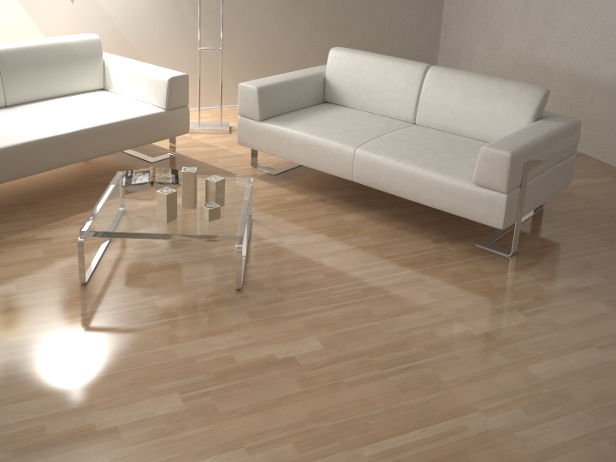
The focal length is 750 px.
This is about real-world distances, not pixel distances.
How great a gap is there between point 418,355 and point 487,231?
4.26 ft

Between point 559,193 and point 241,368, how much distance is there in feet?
8.61

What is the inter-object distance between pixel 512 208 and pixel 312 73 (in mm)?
1733

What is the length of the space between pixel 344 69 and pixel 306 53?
1545 millimetres

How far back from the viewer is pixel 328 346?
2.97 m

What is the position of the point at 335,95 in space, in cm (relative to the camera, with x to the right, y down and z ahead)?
(18, -87, 473)

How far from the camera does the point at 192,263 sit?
3.54m

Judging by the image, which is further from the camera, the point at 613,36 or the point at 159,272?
the point at 613,36

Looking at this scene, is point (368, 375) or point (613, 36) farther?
point (613, 36)

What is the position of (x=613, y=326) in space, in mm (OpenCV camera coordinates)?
(1287, 397, 3211)

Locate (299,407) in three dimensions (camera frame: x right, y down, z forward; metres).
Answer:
(-0.03, 0.59, 2.63)

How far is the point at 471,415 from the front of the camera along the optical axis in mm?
2641

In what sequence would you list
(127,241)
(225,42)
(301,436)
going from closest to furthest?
(301,436) → (127,241) → (225,42)

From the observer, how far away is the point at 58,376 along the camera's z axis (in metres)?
2.73

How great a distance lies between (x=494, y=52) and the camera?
603 centimetres

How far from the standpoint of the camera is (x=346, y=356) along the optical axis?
2920 mm

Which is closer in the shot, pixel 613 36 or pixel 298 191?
pixel 298 191

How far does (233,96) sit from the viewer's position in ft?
19.7

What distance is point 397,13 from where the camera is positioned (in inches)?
250

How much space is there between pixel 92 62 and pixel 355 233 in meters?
2.11

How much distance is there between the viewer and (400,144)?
4046mm

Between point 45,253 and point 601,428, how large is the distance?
97.5 inches

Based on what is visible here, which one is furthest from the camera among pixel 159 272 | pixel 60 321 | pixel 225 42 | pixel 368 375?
pixel 225 42
